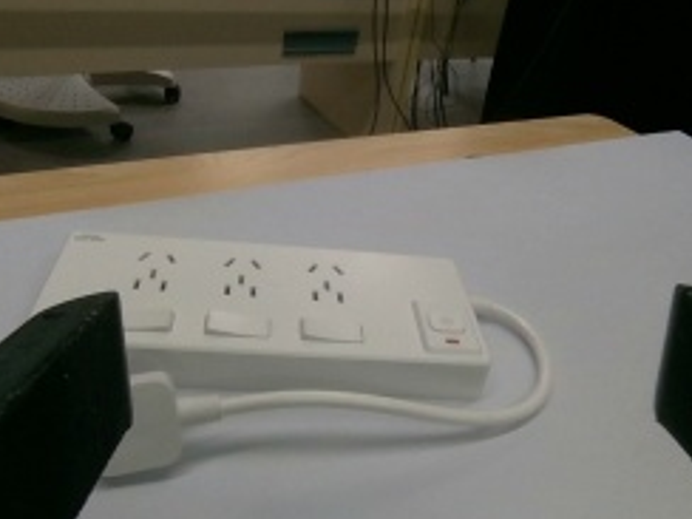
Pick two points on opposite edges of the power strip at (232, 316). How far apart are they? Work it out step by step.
Physical size: about 21.0 cm
Edges: (38, 302), (480, 334)
Size in the image = sqrt((480 - 38)^2 + (334 - 302)^2) = 443 px
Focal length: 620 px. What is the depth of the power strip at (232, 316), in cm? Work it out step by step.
Depth = focal length * physical size / size in the image = 620 * 21.0 / 443 = 29.4 cm
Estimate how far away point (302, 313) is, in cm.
30.0
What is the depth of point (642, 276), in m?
0.417
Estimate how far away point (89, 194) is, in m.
0.445
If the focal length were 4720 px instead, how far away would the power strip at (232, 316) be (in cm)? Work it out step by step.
Depth = focal length * physical size / size in the image = 4720 * 21.0 / 443 = 223.7 cm
